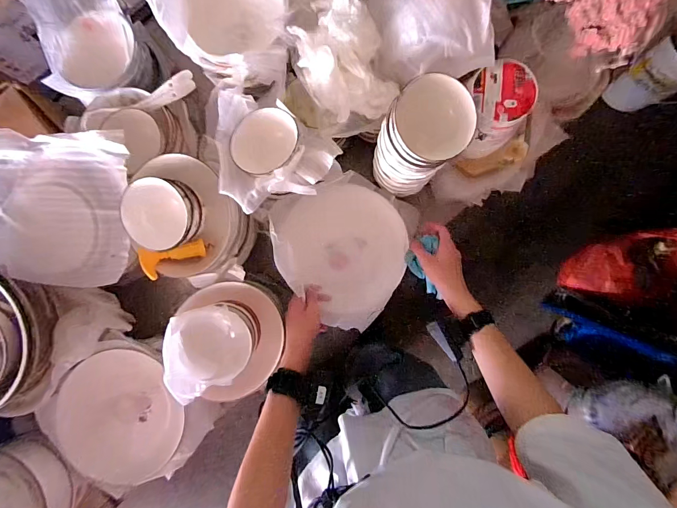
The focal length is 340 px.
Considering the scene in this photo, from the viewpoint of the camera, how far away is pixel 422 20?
0.520 meters

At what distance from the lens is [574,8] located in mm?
530

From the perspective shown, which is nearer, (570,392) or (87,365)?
(87,365)

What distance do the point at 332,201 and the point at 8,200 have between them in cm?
59.2

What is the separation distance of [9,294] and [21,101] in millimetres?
422

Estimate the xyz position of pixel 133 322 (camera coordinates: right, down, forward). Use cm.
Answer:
(-42.7, 14.2, 70.7)

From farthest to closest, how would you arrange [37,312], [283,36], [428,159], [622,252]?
[622,252] → [37,312] → [283,36] → [428,159]

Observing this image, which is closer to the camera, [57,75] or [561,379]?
[57,75]

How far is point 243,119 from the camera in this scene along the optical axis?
55.5 centimetres

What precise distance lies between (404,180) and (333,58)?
222 mm

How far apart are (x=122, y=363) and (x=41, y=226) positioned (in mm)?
301

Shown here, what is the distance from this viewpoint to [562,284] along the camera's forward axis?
1.508m

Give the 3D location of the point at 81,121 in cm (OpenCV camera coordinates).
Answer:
(-48.2, -24.8, 63.6)

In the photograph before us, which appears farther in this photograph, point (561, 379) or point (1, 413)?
point (561, 379)

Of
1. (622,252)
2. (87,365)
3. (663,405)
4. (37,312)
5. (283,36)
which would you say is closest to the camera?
(283,36)

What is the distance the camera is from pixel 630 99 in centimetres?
144.0

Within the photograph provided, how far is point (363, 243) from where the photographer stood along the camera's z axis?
0.707m

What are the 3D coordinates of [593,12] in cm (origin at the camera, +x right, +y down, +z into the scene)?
(39.1, -36.9, 52.0)

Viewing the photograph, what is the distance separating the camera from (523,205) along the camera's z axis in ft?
5.142

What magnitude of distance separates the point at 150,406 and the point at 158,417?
0.097 feet

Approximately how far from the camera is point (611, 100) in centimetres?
149.5

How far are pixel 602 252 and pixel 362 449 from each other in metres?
1.325

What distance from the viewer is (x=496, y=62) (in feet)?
1.798
